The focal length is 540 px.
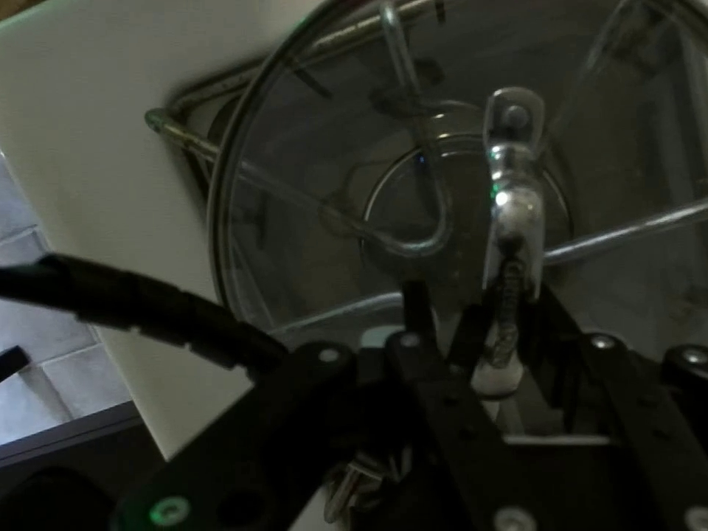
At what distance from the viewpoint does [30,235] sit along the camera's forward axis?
1246 millimetres

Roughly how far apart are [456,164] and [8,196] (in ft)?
4.20

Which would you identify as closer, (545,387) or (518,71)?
(545,387)

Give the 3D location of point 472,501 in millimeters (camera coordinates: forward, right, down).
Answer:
(71, 16, 31)

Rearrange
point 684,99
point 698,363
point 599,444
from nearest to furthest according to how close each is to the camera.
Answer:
point 599,444, point 698,363, point 684,99

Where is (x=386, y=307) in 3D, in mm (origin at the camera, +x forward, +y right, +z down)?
(224, 14, 17)

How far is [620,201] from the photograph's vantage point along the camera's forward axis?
23.5 centimetres

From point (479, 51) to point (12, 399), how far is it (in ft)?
4.91

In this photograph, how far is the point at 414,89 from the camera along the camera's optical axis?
7.90 inches

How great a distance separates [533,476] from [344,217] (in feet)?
0.57

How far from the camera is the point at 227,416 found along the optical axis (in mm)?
100

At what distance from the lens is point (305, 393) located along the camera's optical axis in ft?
0.34

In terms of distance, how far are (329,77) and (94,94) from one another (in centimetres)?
10.3

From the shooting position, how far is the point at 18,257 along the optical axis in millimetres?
1265

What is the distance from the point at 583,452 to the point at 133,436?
498 mm

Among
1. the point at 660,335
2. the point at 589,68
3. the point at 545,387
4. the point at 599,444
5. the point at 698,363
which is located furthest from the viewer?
the point at 660,335

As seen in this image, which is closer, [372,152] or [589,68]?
[589,68]

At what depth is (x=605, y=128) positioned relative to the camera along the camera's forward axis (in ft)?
0.74

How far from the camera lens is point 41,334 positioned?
4.242 feet

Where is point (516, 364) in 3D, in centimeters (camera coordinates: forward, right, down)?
(15.7, 4.8, 2.9)

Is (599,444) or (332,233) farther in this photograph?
(332,233)

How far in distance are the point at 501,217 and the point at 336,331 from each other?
102mm

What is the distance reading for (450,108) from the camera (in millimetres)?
221
